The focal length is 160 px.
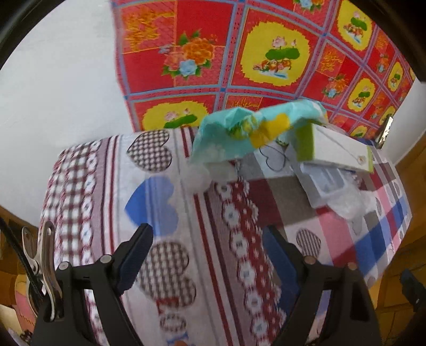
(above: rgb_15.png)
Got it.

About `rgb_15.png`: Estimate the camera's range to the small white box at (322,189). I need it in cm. around 20.3 cm
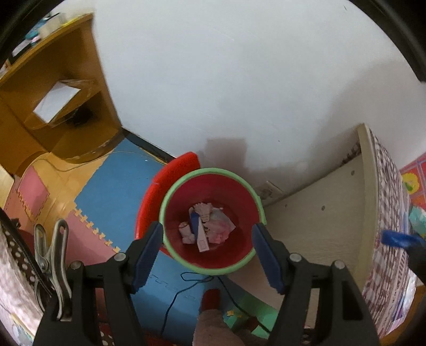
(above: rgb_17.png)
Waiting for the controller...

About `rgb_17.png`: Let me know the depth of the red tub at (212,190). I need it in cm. around 50.8 cm
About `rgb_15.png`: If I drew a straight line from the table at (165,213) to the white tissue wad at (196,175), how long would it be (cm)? around 7.0 cm
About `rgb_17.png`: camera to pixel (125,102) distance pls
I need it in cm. around 59.4 cm
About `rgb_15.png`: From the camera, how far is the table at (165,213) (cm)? around 20.2 cm
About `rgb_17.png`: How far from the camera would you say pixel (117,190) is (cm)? around 82.2 cm
